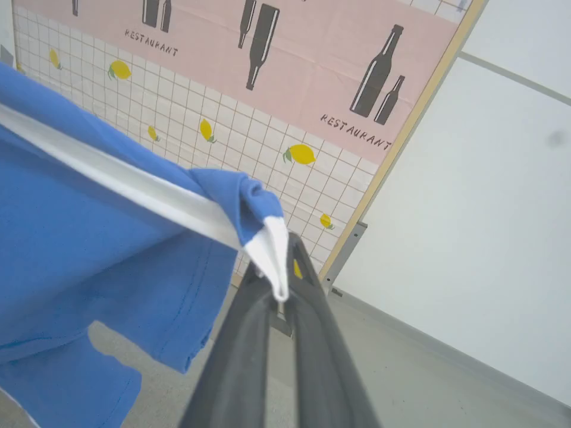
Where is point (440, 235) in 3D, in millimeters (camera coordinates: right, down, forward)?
(471, 67, 911)

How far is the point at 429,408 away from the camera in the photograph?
35.52 inches

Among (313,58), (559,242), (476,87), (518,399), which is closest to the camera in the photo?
(313,58)

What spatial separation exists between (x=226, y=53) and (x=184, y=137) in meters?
0.266

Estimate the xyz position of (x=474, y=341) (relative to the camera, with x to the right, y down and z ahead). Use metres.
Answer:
(0.645, 0.436, 1.019)

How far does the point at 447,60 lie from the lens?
580 millimetres

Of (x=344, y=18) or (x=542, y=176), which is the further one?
(x=542, y=176)

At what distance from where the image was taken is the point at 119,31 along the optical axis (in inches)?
30.44

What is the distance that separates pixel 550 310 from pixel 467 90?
0.704m

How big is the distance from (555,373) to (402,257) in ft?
2.074

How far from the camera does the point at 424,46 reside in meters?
0.582

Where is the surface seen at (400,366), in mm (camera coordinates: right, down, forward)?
(384, 508, 990)

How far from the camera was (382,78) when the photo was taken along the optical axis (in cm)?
62.5

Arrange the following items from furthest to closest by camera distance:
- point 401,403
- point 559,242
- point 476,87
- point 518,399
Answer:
point 518,399
point 401,403
point 559,242
point 476,87

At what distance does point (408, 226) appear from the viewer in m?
0.933

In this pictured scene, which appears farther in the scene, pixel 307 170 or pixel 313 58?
pixel 307 170

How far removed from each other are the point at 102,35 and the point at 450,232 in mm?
1165

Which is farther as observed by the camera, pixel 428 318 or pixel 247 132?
pixel 428 318

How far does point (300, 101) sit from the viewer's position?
2.291ft

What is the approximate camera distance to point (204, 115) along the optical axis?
2.611 ft

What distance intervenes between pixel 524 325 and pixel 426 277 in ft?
1.075

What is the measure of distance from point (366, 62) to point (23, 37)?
110.1 centimetres

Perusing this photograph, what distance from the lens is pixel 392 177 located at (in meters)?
0.885
